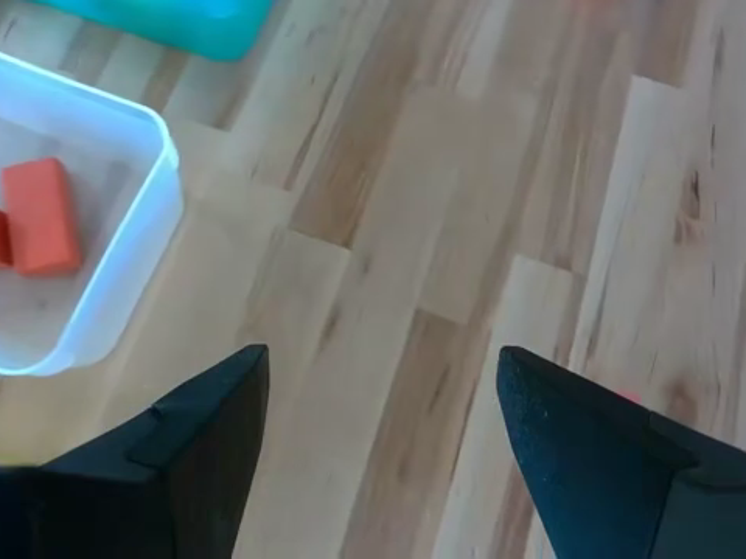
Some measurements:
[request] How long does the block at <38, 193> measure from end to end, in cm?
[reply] 6.1
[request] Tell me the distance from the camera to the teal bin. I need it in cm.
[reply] 27.3
